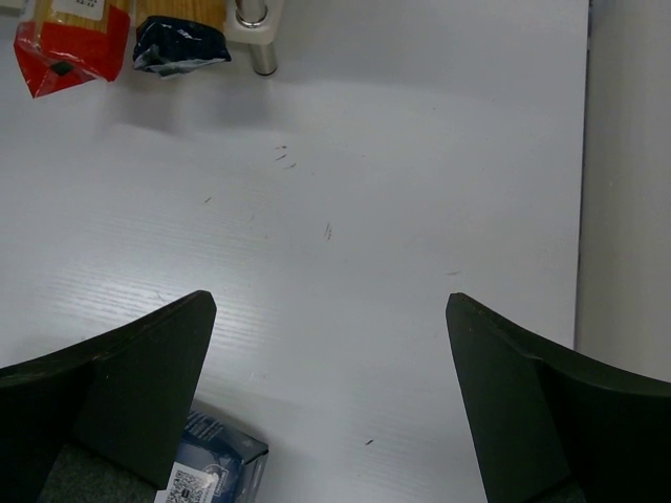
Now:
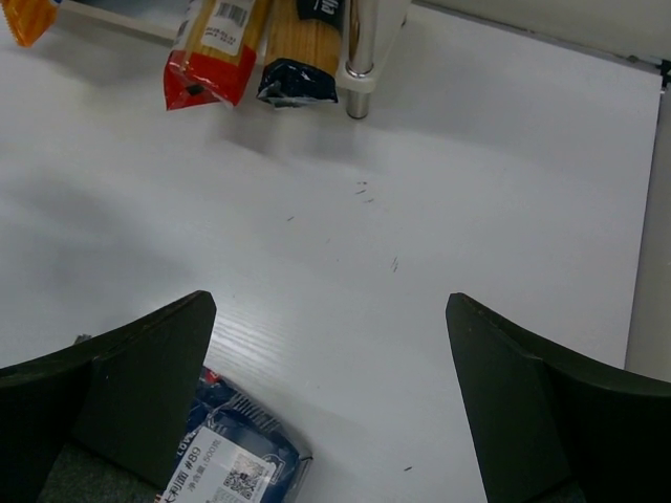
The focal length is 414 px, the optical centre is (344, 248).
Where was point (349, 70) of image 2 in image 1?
[241, 20]
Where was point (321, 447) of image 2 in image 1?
[276, 437]
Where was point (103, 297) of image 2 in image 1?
[10, 322]
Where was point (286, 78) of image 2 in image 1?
[163, 39]
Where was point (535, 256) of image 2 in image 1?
[475, 197]
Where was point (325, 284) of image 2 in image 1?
[256, 265]
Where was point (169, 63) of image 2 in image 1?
[17, 39]
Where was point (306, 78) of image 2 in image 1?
[187, 36]
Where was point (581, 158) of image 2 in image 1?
[513, 84]
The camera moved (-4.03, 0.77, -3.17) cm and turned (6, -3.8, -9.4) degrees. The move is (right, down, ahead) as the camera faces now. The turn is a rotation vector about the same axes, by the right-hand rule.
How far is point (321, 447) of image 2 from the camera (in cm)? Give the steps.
Same point in image 1: (276, 437)
Lens distortion: small
Without the rotation = (276, 437) rotated by (-6, 3.8, 9.4) degrees = (266, 477)
Parallax in x = 266 - 321 = -55 px
Pixels from centre = 266 - 344 = -78 px
Depth = (focal length * move right - pixels from centre * move ahead) / parallax = (414 * (-4.03) - (-78) * (-3.17)) / (-55) = (-1668.42 - 247.26) / (-55) = -1915.68 / (-55) = 34.8 cm
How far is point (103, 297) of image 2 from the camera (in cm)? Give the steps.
Same point in image 1: (10, 322)
Lens distortion: small
Without the rotation = (10, 322) rotated by (-6, 3.8, 9.4) degrees = (37, 310)
Parallax in x = 37 - 103 = -66 px
Pixels from centre = 37 - 344 = -307 px
Depth = (focal length * move right - pixels from centre * move ahead) / parallax = (414 * (-4.03) - (-307) * (-3.17)) / (-66) = (-1668.42 - 973.19) / (-66) = -2641.61 / (-66) = 40.0 cm
